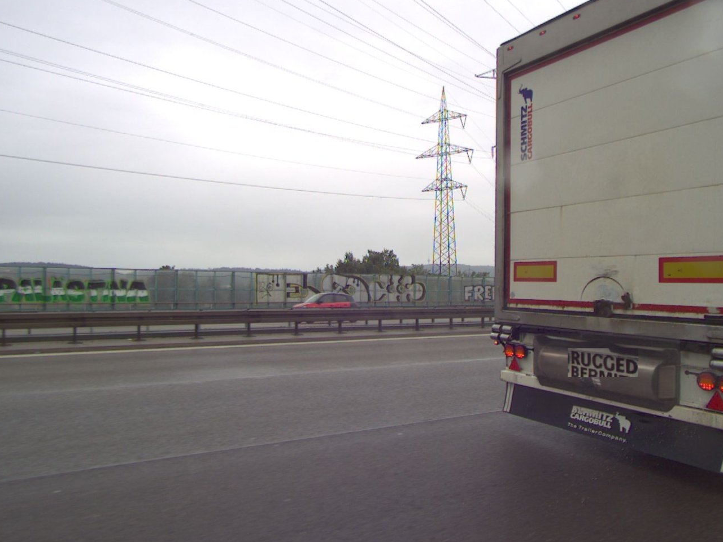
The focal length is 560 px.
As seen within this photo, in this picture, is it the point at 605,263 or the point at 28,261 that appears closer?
the point at 605,263

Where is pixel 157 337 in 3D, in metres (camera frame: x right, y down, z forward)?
(-4.50, 1.42, 12.20)

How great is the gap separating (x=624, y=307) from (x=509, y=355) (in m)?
0.92

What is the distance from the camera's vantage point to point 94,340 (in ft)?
38.2

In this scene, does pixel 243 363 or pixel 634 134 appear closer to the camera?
pixel 634 134

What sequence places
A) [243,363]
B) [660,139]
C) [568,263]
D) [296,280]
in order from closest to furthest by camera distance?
1. [660,139]
2. [568,263]
3. [243,363]
4. [296,280]

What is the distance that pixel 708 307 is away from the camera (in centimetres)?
355

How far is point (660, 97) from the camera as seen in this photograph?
3288 mm

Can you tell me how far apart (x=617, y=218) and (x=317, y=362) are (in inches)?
255

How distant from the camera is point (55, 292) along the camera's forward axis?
29563 millimetres

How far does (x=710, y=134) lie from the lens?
134 inches

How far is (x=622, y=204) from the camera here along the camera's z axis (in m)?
3.50

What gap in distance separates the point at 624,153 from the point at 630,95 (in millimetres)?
331

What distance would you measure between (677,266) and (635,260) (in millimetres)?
236

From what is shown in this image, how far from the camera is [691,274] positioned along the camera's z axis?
137 inches

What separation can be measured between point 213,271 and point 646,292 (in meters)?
32.4

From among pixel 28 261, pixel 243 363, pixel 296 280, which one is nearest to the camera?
pixel 243 363

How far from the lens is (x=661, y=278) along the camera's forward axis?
337 cm

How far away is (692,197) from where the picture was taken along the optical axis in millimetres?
3421

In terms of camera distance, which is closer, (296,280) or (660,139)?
(660,139)

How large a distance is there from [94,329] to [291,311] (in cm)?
469

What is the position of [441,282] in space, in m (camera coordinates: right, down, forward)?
(0.69, 0.10, 4.80)

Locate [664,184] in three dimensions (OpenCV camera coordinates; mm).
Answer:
(1824, -500, 3373)
